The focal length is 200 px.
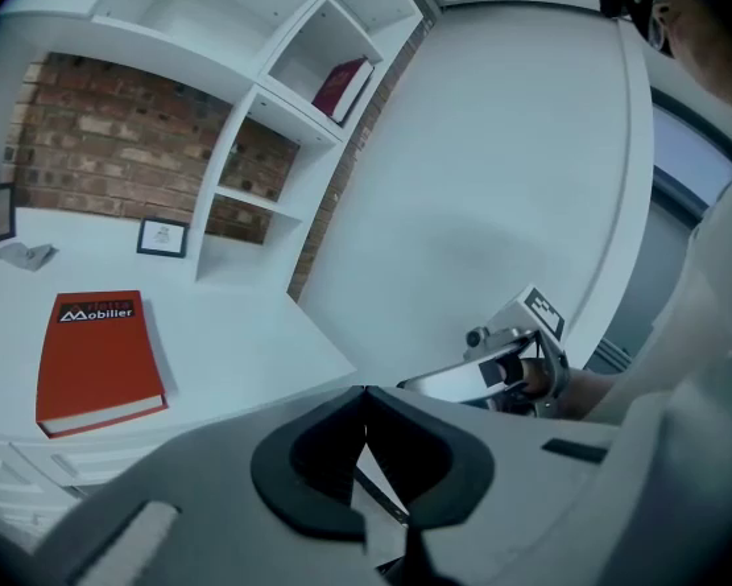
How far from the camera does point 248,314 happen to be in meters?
0.439

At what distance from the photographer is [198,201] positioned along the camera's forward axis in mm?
444

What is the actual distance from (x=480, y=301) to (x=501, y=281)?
98 mm

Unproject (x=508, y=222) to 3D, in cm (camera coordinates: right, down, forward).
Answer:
(48.4, -23.8, 57.6)

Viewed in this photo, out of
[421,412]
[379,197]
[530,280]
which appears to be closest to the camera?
[421,412]

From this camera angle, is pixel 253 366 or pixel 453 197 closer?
pixel 253 366

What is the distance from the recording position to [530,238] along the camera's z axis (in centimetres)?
53.8

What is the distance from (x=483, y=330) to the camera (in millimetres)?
204

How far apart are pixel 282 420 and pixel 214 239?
744mm

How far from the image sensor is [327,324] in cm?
100.6

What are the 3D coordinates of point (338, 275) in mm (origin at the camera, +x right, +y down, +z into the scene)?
(-136, -88, 968)

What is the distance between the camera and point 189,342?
279 millimetres

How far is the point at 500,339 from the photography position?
0.168 meters

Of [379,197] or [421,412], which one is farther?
[379,197]

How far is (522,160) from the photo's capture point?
20.67 inches

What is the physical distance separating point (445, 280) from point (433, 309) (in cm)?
11.7

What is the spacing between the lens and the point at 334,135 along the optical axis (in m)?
0.469

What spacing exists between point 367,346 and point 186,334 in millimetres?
704

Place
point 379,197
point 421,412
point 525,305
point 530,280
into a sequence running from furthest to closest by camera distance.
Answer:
point 379,197, point 530,280, point 525,305, point 421,412

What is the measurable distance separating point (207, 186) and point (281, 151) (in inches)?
15.87

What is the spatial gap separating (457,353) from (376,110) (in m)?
1.180

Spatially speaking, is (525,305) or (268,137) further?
(268,137)

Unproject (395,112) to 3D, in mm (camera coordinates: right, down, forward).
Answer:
(150, -899, 787)
